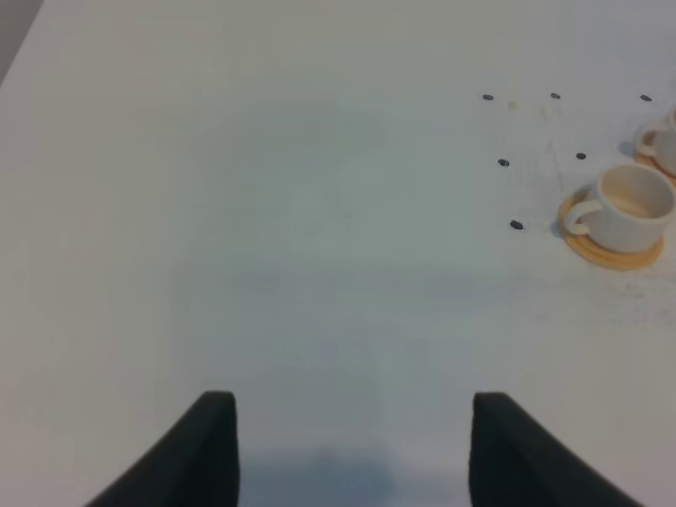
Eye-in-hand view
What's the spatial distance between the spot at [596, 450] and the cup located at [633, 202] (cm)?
The direct distance between the spot at [596, 450] and the cup located at [633, 202] works out to 16.5 centimetres.
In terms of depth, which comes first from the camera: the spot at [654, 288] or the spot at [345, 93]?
Of the spot at [654, 288] and the spot at [345, 93], the shallower in depth is the spot at [654, 288].
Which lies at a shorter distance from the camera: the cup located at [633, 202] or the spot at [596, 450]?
In the depth comparison of the cup located at [633, 202] and the spot at [596, 450], the closer one is the spot at [596, 450].
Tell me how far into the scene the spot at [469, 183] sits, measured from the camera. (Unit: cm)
The depth of the spot at [469, 183] is 44.7 centimetres.
